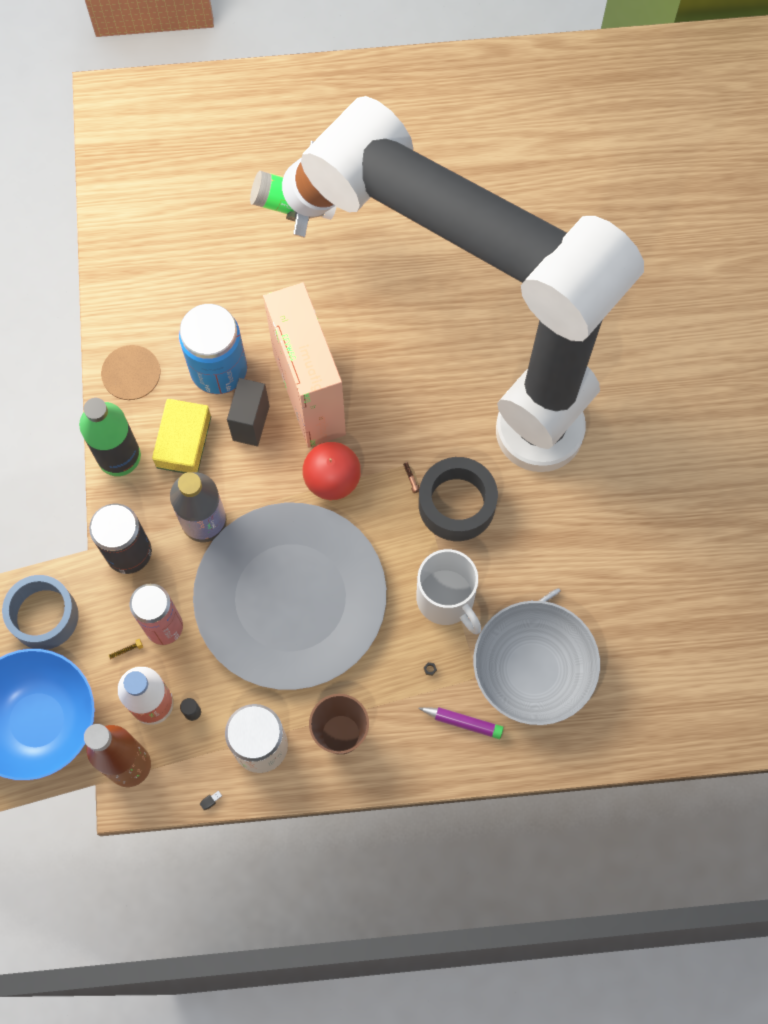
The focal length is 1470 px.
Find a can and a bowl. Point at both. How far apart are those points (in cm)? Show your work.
Can: at (156, 614), depth ~ 190.0 cm
Bowl: at (41, 713), depth ~ 199.2 cm
Difference in the image plane ~ 22.1 cm
Depth difference = 199.2 - 190.0 = 9.2 cm
Straight-line distance = sqrt(difference in the image plane**2 + depth difference**2) = sqrt(22.1**2 + 9.2**2) = 23.9 cm
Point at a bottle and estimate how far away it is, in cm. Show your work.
Pixel: (109, 437)
Opposite edges: (88, 446), (129, 426)
Size in pixels = sqrt((129 - 88)**2 + (446 - 426)**2) = 46 px
Real size ~ 6.2 cm
Depth = focal length * real size / size in pixels = 1470 * 6.2 / 46 = 198.1 cm
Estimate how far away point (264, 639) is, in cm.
202.3
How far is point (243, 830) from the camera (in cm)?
266.9
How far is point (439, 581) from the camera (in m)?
2.05
